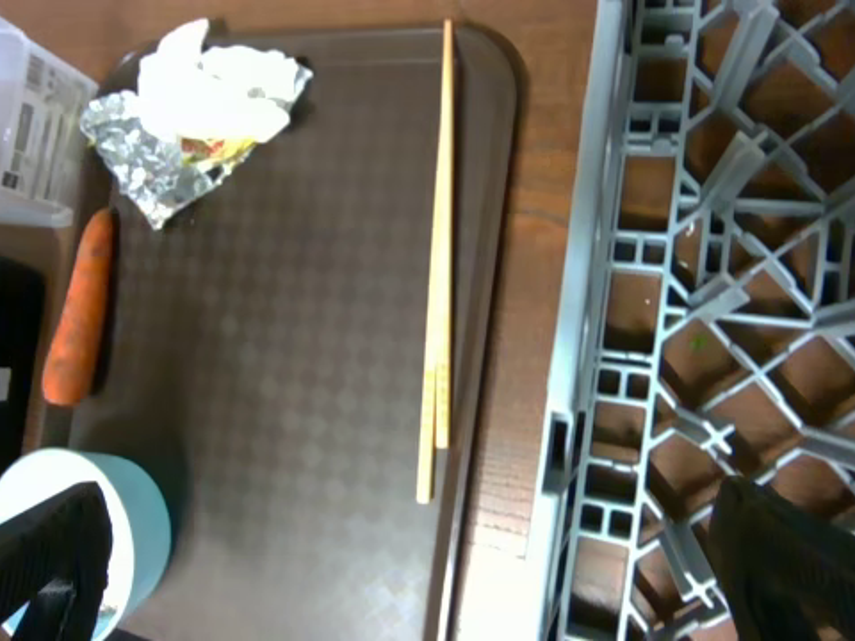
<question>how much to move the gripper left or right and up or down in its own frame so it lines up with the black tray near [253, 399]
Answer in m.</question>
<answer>left by 0.103 m; down by 0.126 m</answer>
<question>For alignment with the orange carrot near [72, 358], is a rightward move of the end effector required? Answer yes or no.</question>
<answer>no</answer>
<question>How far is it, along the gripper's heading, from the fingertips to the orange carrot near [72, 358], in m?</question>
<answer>0.258 m</answer>
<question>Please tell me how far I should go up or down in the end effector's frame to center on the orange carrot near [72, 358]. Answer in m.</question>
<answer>down by 0.110 m</answer>
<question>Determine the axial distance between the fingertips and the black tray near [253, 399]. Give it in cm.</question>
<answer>23.5 cm</answer>
